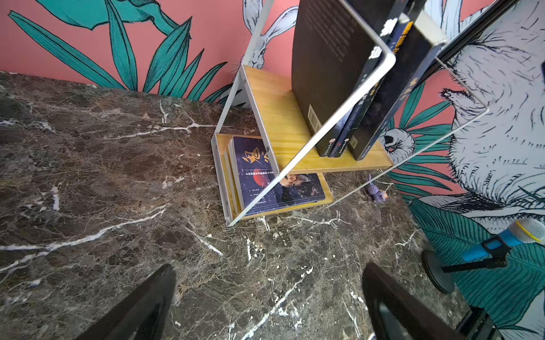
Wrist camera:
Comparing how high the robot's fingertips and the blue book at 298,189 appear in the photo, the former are lower.
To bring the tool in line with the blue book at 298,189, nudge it right.
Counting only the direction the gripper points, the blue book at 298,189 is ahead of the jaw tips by 29 cm.
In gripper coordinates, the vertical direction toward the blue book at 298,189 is down.
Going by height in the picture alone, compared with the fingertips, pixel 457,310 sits lower.
